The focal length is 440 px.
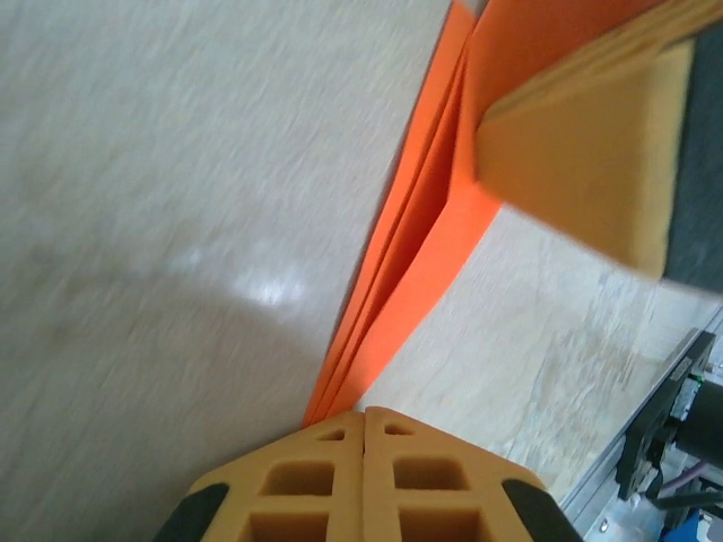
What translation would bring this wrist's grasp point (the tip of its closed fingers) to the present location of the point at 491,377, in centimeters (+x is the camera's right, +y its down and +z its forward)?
(4.0, -0.1, 4.0)

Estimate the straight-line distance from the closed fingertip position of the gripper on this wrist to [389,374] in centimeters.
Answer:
1.3

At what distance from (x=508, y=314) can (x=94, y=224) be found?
11.0 centimetres

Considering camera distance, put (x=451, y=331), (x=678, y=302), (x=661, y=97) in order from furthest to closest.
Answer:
(x=678, y=302)
(x=451, y=331)
(x=661, y=97)

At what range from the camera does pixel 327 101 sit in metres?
0.067

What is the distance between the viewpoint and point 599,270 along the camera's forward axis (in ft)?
0.562

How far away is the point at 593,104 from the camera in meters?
0.068

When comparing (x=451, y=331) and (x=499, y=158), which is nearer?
(x=499, y=158)

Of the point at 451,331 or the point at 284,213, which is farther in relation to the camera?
the point at 451,331

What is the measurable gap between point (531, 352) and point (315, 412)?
0.092 meters

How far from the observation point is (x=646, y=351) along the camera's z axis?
0.272 metres

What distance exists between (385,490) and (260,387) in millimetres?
26

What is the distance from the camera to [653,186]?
0.216 ft

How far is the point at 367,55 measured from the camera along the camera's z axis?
0.070 m

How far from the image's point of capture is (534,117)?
7.8cm

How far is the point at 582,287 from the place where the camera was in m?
0.164

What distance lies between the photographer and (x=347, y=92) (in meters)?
0.069

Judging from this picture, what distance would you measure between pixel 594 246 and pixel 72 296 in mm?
79

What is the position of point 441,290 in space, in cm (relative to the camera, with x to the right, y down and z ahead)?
(1.9, 0.5, 10.1)

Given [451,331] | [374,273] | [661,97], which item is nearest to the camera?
[661,97]

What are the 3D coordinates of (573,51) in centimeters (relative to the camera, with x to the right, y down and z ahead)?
(5.0, -5.0, 10.0)

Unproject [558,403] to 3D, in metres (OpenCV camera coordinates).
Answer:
(0.085, 0.057, 0.183)

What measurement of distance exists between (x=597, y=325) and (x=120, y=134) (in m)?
0.196

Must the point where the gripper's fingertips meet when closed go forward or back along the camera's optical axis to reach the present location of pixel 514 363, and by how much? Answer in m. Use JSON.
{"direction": "forward", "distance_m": 0.048}

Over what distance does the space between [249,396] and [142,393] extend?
0.058 ft

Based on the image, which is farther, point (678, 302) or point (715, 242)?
point (678, 302)

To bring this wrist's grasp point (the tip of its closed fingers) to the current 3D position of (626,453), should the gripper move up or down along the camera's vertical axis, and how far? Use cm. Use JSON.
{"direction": "down", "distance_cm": 9.8}
